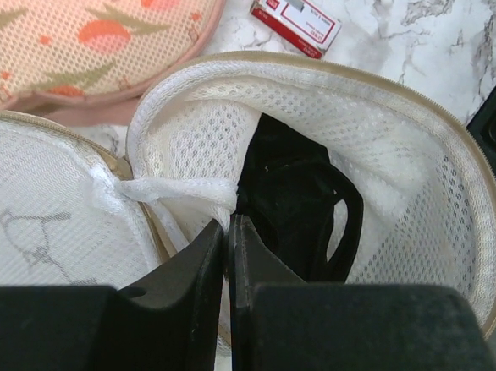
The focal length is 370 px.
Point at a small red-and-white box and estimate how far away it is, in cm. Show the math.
Position in the image: (295, 26)
Endpoints: (282, 36), (308, 0)
Apparent size = √((308 − 282)² + (36 − 0)²) = 44 px
Real size ≈ 3.8 cm
Depth = focal length × real size ÷ apparent size = 370 × 3.8 ÷ 44 = 32.0 cm
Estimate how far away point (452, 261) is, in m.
0.17
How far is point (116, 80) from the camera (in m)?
0.23
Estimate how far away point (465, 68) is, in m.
0.37
